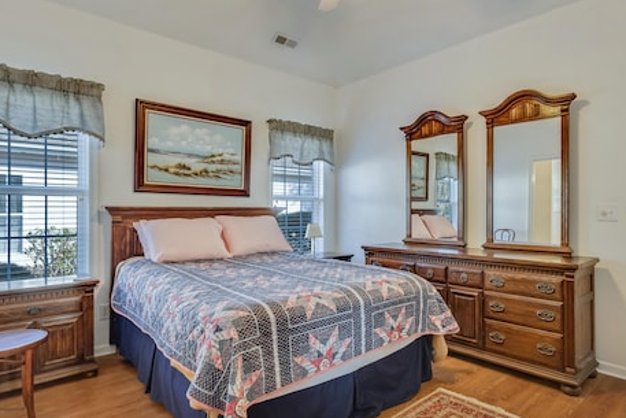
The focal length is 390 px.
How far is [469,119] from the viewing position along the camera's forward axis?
11.7 feet

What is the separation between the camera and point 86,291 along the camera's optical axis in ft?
9.60

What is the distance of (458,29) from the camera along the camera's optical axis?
3486 mm

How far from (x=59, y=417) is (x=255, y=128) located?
2984 mm

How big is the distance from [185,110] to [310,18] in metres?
1.47

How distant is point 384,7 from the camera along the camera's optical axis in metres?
3.51

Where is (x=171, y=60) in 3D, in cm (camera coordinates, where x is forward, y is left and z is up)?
(378, 129, 136)

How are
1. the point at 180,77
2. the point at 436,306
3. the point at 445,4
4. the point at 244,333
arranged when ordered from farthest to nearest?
the point at 180,77 → the point at 445,4 → the point at 436,306 → the point at 244,333

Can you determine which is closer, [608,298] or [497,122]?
[608,298]

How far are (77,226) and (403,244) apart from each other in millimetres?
2895

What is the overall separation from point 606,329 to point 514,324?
2.25ft

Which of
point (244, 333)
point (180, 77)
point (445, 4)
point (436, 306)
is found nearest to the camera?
point (244, 333)

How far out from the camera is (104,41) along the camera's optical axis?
3.43m

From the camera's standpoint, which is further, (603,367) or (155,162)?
(155,162)

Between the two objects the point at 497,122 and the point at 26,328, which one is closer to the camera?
the point at 26,328

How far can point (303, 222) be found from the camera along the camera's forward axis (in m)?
4.82

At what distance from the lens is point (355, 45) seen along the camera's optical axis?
4.13 m

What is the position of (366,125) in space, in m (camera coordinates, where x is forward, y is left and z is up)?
(4.64, -0.65, 0.99)

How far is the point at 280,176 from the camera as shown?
15.1ft

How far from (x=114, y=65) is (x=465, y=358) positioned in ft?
12.4

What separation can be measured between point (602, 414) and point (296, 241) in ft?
10.8

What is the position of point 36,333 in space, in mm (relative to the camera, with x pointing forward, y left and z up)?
(2447, 1613, -734)

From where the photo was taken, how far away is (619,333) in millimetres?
2647
